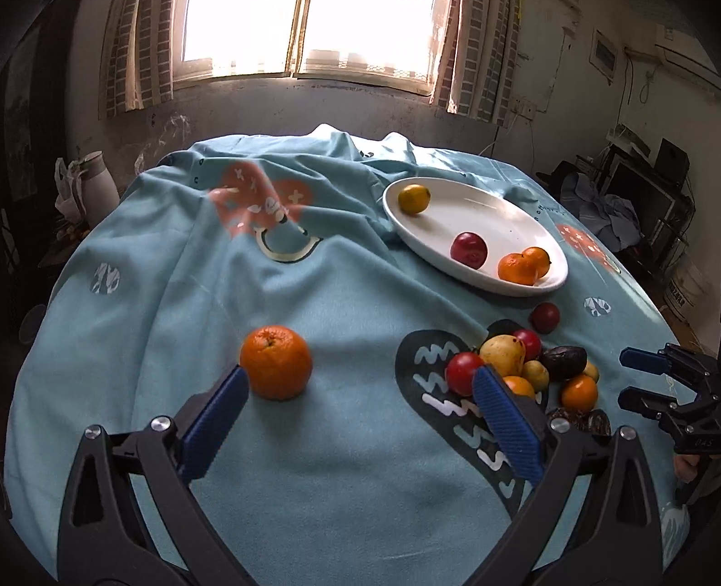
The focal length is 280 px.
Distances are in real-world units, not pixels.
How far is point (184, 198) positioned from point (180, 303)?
0.14 meters

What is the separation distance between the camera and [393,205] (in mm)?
333

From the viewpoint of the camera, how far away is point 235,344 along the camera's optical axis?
17.8 centimetres

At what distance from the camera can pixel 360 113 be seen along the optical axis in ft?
3.04

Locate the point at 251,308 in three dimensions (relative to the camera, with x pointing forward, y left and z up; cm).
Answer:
(20.0, 8.2, -1.2)

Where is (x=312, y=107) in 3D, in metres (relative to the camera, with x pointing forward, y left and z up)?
(0.877, 0.183, 0.697)

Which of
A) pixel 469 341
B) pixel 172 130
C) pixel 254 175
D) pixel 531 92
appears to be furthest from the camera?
pixel 531 92

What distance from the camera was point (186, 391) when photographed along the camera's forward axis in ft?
0.49

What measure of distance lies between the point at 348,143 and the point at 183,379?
49.4 cm

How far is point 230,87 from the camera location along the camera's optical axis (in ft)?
2.44

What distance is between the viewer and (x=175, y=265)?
0.679 ft

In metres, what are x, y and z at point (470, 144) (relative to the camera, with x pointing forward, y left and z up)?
(1.064, -0.500, 0.666)

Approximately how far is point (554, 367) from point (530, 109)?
1.37m

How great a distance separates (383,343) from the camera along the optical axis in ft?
0.67

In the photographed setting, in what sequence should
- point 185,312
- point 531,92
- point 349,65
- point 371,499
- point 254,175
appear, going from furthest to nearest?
point 531,92 > point 349,65 > point 254,175 > point 185,312 > point 371,499

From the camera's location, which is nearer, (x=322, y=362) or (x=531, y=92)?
(x=322, y=362)

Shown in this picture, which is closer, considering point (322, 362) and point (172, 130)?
point (322, 362)

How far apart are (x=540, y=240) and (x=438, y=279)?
0.719 ft

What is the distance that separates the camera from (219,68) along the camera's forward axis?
2.175 ft

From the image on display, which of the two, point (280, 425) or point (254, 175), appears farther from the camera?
point (254, 175)

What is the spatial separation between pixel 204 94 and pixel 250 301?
104.7cm

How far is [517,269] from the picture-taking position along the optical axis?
24.8 centimetres

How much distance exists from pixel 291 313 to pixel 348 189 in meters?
0.21
